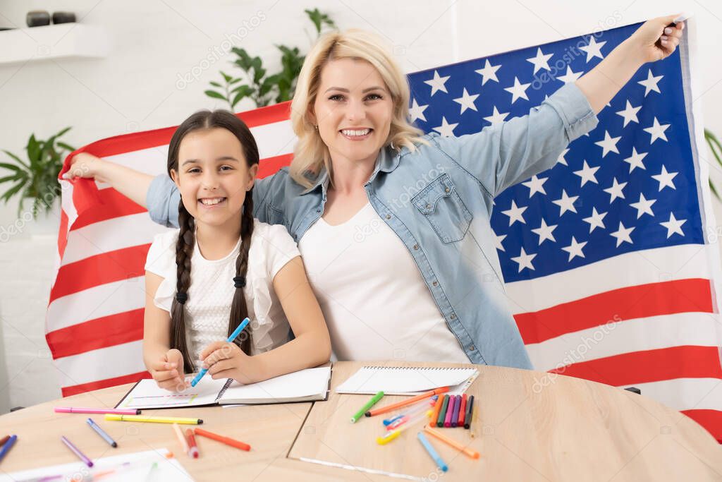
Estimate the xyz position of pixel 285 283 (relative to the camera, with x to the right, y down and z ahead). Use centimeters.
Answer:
(-17, 10, 147)

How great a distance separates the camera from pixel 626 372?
1.88 m

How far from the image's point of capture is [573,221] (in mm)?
1894

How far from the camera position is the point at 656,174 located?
1790 mm

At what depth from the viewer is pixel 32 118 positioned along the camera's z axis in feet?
10.5

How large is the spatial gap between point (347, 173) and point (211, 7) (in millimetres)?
1800

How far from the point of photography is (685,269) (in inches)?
69.6

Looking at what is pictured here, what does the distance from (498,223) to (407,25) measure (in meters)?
1.29

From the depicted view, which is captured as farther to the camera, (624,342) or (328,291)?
(624,342)

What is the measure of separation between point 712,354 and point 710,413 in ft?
0.57

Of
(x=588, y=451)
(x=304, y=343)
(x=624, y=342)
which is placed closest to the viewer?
(x=588, y=451)

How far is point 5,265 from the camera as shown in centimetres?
304

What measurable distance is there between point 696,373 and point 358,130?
117 cm

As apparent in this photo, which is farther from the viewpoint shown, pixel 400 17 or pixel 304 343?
pixel 400 17

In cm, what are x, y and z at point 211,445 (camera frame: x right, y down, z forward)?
(-22, 30, 94)

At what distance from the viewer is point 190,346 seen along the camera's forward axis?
4.87ft

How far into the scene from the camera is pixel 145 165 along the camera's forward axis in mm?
2010

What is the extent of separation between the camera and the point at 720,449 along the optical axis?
0.85 metres

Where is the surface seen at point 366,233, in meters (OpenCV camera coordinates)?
(0.01, -0.02, 1.58)

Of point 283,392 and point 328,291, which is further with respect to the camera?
point 328,291

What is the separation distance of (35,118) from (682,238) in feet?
9.71

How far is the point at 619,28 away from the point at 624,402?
46.5 inches

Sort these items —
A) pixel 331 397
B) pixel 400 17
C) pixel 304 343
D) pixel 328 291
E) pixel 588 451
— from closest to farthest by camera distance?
pixel 588 451, pixel 331 397, pixel 304 343, pixel 328 291, pixel 400 17
